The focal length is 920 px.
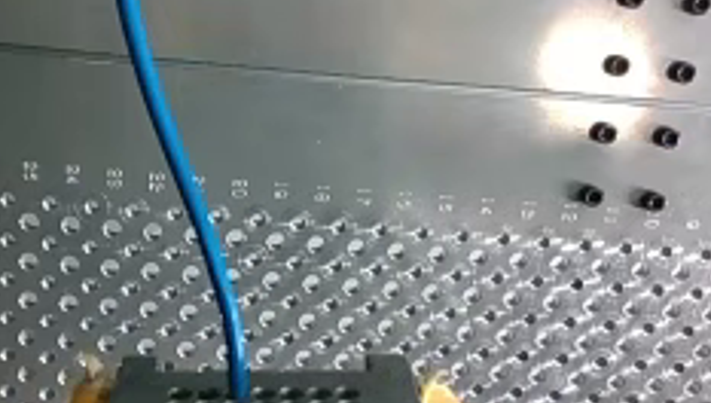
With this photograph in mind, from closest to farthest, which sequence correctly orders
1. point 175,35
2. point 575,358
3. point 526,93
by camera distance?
point 175,35
point 526,93
point 575,358

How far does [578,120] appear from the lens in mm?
450

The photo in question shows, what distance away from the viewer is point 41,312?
0.439 meters

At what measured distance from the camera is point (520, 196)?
455 millimetres

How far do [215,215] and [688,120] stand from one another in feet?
0.740

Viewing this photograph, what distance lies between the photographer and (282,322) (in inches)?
17.92

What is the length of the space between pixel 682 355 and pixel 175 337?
0.256 meters

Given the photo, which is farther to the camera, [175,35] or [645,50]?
[645,50]

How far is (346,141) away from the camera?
1.441 ft

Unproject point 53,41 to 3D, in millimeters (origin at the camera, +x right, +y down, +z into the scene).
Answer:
(-137, -73, 413)

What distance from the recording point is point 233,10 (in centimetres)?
42.0

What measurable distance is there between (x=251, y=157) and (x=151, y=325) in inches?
3.87

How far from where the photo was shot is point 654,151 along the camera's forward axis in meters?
0.458

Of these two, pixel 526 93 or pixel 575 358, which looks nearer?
pixel 526 93

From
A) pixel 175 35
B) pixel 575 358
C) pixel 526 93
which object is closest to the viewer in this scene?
pixel 175 35

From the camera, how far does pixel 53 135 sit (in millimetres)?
422

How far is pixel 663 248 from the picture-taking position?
47.0 cm

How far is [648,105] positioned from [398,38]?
0.400ft

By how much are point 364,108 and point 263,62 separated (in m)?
0.051

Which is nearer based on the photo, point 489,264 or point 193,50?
point 193,50

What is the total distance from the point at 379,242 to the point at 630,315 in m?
0.132

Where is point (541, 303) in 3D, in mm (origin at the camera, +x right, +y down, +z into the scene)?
(92, 51, 469)

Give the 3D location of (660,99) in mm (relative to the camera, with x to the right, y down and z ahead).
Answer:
(140, -46, 453)
